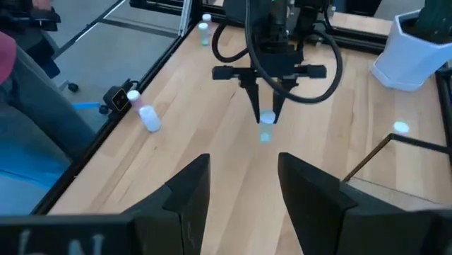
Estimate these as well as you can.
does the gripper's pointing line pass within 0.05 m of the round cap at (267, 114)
No.

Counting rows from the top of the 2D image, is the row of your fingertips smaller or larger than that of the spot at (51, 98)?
Larger.

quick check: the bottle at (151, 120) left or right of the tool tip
left

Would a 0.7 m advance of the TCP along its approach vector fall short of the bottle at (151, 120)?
No.

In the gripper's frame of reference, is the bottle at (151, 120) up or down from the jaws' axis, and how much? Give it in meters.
0.111 down

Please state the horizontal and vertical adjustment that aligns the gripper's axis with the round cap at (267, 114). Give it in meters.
0.060 right, then 0.063 down

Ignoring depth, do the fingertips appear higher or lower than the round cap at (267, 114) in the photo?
Lower.

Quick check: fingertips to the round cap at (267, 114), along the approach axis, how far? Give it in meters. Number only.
0.280

